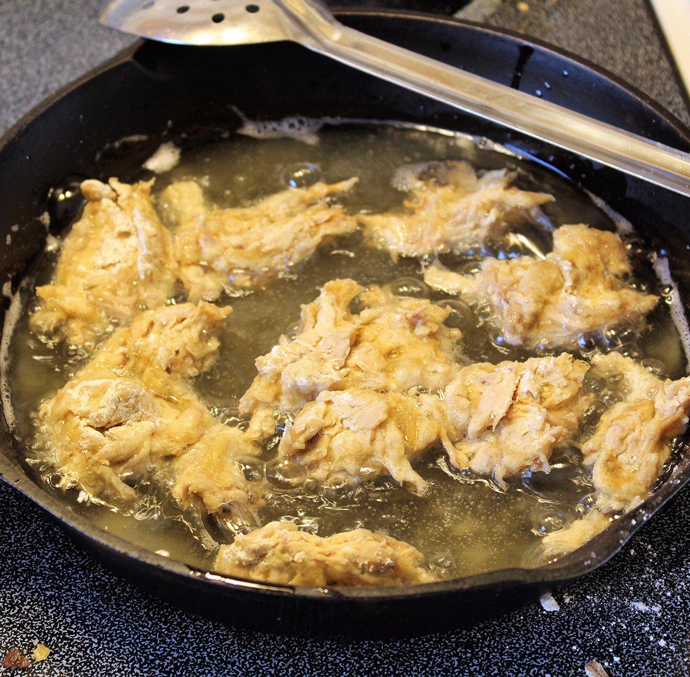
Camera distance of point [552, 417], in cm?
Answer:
Roughly 39.6 cm from the viewpoint.
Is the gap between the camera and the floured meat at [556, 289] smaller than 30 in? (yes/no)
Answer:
Yes
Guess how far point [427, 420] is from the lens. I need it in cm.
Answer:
I'd estimate 39.4 cm.
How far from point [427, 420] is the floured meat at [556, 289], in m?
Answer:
Approximately 0.080 m.
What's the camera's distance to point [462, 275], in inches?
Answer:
17.8 in.
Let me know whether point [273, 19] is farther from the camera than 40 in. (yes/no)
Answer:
No
